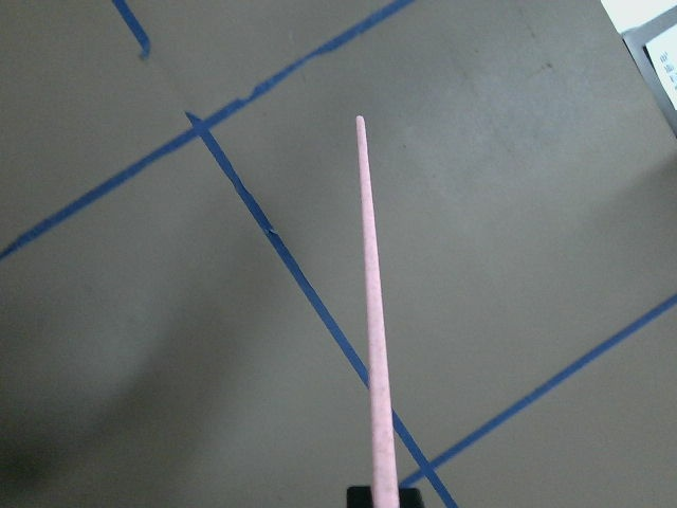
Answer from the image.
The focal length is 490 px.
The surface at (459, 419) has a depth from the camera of 499 millimetres.
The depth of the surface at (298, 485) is 488 millimetres.
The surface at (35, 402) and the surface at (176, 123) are 294 millimetres apart.
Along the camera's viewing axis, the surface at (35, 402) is 459 millimetres out.
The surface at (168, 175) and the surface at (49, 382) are 225 millimetres apart.
